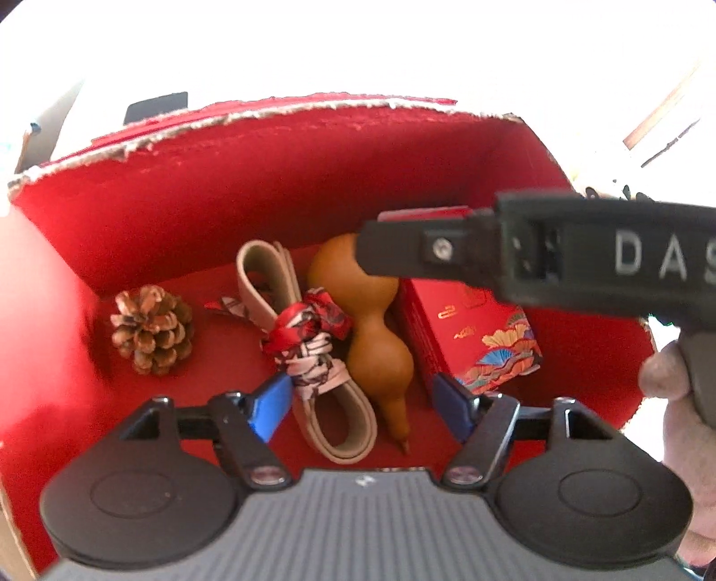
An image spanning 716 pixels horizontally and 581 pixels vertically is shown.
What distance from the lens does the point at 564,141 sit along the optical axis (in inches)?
18.28

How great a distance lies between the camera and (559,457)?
0.060m

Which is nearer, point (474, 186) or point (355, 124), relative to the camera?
point (355, 124)

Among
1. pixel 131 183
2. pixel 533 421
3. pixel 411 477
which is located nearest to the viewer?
pixel 411 477

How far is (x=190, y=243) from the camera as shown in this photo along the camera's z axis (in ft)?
0.571

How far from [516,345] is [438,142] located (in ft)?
0.458

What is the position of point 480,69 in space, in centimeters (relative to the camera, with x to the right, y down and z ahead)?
(20.3, -41.5, 47.7)

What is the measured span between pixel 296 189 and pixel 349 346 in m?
0.095

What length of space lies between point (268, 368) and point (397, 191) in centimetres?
13.9

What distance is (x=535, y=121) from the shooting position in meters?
0.453

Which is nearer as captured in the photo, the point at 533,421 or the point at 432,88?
the point at 533,421

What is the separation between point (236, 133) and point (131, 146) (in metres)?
0.046

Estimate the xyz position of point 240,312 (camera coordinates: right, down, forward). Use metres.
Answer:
(-0.080, 0.009, 0.197)

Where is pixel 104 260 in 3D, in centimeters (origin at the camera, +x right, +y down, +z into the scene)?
(-15.4, -2.2, 14.7)

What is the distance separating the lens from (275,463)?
65 millimetres

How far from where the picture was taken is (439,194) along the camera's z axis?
232 mm

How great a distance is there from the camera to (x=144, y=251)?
15.9cm

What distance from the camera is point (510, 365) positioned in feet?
0.655

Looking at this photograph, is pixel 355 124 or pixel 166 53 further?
pixel 166 53

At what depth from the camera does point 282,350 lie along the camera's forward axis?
0.532 ft

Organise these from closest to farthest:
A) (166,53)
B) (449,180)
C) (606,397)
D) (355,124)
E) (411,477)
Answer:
1. (411,477)
2. (355,124)
3. (606,397)
4. (449,180)
5. (166,53)

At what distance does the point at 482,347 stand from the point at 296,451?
131 mm

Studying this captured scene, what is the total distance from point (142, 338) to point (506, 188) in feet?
0.810
